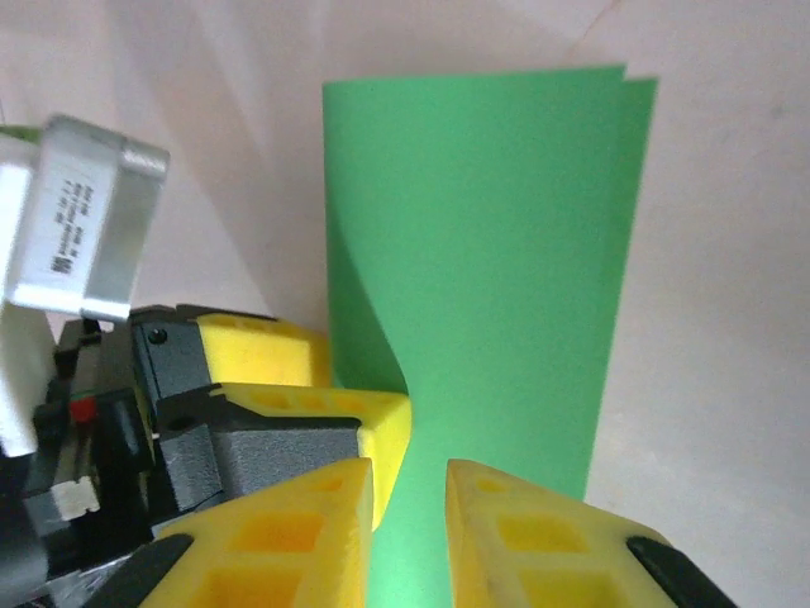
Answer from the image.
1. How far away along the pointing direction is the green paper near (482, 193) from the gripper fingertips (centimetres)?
7.1cm.
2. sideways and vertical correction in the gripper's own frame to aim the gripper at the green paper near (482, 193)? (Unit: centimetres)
2.1cm right; 3.7cm up.
